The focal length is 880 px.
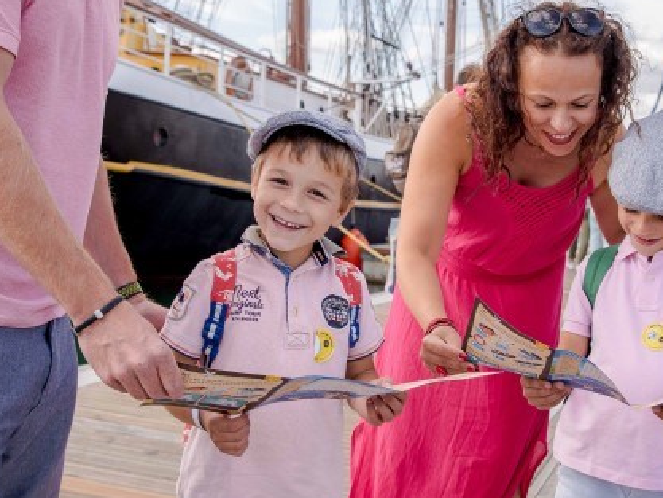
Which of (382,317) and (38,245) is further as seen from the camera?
(382,317)

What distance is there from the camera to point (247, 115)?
13825 millimetres

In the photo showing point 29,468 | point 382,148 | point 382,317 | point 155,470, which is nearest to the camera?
point 29,468

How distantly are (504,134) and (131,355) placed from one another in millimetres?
1115

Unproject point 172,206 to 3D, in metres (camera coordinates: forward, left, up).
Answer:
(12.71, 2.27, 0.62)

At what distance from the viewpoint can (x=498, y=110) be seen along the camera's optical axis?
75.4 inches

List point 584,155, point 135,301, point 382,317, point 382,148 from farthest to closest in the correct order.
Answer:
point 382,148 > point 382,317 > point 584,155 > point 135,301

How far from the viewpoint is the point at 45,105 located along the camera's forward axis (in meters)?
1.25

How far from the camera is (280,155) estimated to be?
68.1 inches

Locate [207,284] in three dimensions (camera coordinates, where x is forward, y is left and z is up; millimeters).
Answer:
(1669, 232, -66)

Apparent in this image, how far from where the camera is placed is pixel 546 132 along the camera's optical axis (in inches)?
72.7

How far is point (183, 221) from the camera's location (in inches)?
513

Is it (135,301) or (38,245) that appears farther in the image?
(135,301)

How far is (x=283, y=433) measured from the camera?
1.70m

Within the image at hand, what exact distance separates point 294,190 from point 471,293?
0.61 metres

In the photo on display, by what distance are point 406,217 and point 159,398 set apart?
103 centimetres

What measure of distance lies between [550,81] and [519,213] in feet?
1.13

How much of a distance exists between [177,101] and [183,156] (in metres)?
0.80

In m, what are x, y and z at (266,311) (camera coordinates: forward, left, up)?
(1.71, 0.12, -0.12)

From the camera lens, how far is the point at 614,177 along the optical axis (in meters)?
1.81

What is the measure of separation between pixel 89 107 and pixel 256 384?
493 mm

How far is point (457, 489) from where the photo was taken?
6.85 feet
